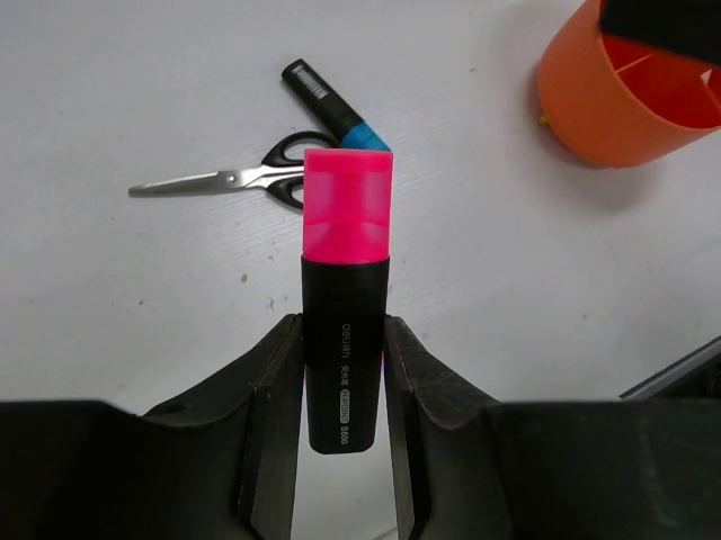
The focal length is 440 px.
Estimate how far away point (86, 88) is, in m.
0.315
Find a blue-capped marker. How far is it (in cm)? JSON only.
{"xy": [336, 115], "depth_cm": 34.2}
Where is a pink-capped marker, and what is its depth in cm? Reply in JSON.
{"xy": [346, 182], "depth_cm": 12.1}
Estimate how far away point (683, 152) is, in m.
0.444
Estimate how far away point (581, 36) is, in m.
0.334
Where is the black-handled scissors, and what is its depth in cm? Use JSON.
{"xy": [278, 174], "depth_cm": 33.2}
